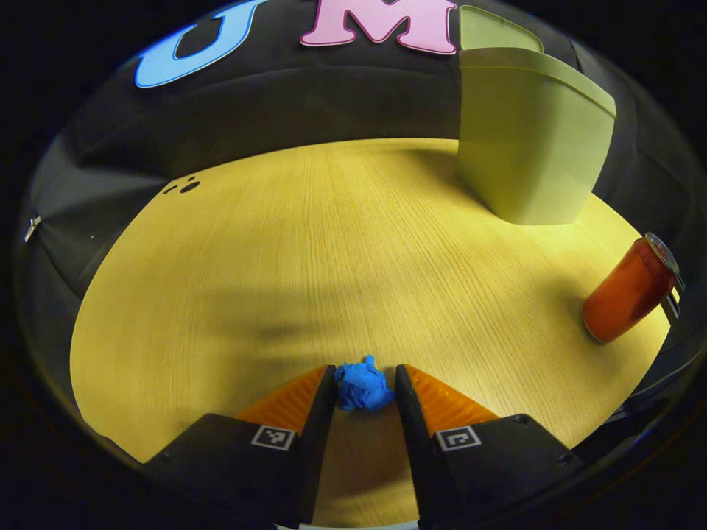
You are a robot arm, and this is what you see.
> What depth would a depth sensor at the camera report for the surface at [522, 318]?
Around 15.8 centimeters
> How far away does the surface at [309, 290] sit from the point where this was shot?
Around 19.4 centimeters
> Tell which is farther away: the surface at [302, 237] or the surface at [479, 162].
The surface at [479, 162]
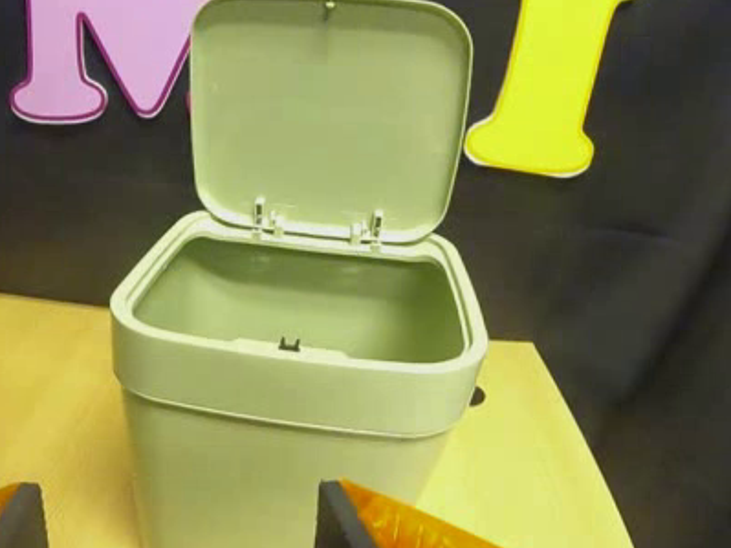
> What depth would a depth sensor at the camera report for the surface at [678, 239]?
Around 71.7 centimeters
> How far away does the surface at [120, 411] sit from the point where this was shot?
Around 57.5 centimeters
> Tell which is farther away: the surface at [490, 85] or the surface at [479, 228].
The surface at [479, 228]
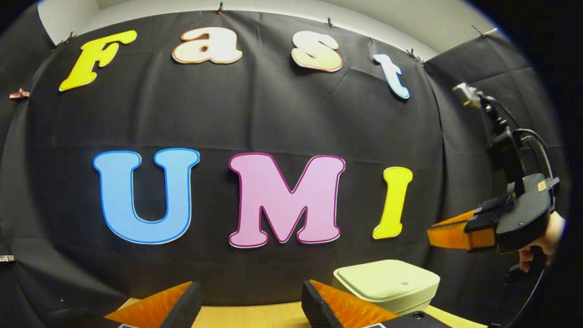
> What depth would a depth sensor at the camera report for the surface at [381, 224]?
Around 69.1 centimeters
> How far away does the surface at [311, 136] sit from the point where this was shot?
Around 64.0 centimeters
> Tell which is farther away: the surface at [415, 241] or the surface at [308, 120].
The surface at [415, 241]
